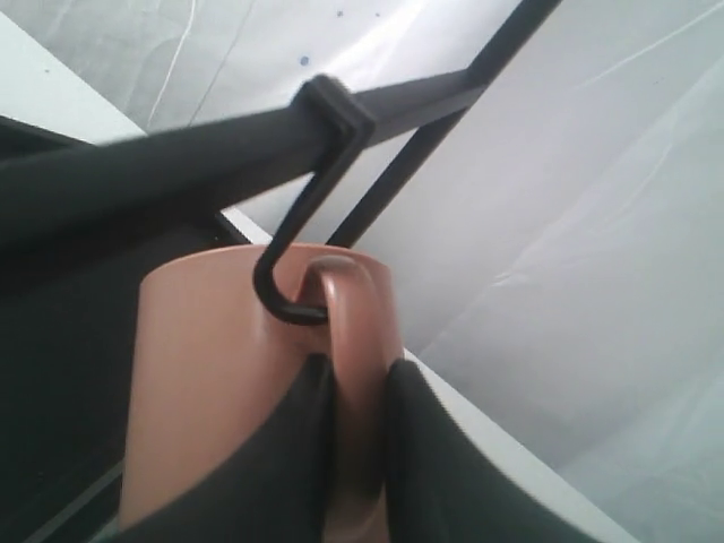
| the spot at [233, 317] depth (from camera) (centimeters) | 12.6 |
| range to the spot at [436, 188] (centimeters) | 61.8 |
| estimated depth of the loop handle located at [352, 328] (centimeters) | 11.1 |
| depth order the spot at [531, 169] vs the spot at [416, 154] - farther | spot at [531, 169] |
